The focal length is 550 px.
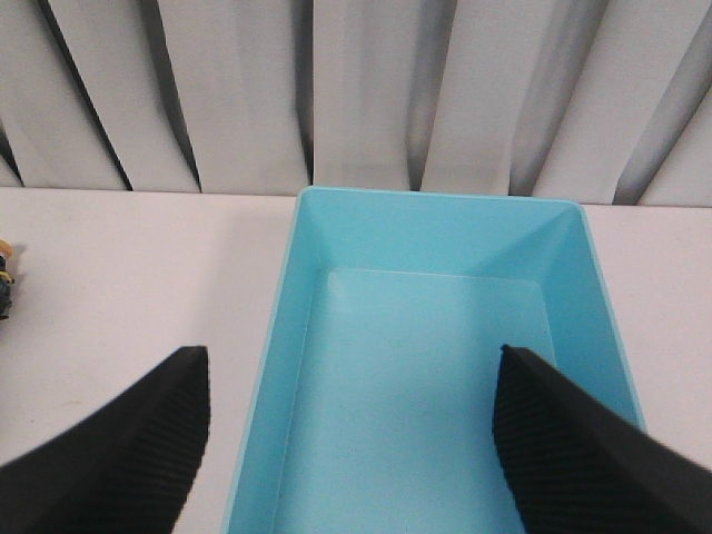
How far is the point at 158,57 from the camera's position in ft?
1.631

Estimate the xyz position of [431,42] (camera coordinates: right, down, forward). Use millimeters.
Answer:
(70, -188, 490)

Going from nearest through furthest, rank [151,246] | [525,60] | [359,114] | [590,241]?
[590,241] < [525,60] < [359,114] < [151,246]

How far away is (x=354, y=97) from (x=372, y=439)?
0.297 m

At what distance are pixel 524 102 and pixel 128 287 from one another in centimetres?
41.3

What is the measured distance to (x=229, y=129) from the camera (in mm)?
535

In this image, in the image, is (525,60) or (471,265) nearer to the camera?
(525,60)

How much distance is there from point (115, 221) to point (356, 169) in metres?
0.264

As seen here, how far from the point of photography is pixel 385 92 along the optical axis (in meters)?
0.511

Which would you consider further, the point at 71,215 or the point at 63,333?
the point at 71,215

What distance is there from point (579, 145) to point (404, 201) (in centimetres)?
20.1

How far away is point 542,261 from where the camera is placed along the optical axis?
0.508 m

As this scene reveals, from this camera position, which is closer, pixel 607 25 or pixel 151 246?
pixel 607 25

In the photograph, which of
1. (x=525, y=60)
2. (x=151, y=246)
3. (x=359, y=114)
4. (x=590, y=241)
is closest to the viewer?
(x=590, y=241)

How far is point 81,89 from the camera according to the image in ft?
1.748

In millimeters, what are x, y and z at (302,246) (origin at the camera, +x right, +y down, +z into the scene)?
(-43, -7, 465)

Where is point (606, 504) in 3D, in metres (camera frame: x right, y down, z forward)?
(0.033, 0.033, 0.072)

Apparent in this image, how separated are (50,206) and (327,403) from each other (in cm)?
38.7

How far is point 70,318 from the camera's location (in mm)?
508

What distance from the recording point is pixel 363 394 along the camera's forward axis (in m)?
0.455

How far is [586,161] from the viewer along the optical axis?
555mm

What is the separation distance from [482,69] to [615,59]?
4.30 inches

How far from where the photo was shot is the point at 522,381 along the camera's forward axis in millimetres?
100
